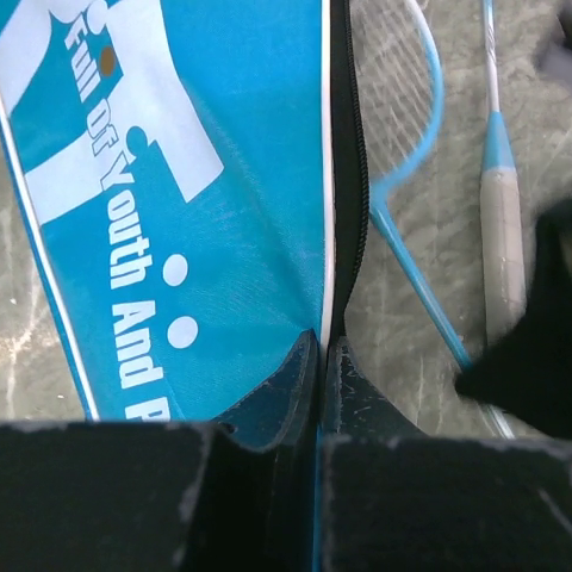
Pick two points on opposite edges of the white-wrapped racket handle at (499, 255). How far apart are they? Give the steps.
Actual size ≈ 2.5 cm
Edges: (482, 256), (521, 254)
Apparent size = √((521 − 482)² + (256 − 254)²) = 39 px
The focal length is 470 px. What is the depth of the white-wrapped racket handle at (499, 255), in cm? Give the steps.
Distance = focal length × actual size ÷ apparent size = 470 × 2.5 ÷ 39 = 30.1 cm
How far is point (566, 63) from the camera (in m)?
0.14
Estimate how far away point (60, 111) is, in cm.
23.9
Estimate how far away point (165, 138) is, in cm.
19.3
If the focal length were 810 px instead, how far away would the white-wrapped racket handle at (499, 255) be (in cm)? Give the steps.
Distance = focal length × actual size ÷ apparent size = 810 × 2.5 ÷ 39 = 51.9 cm
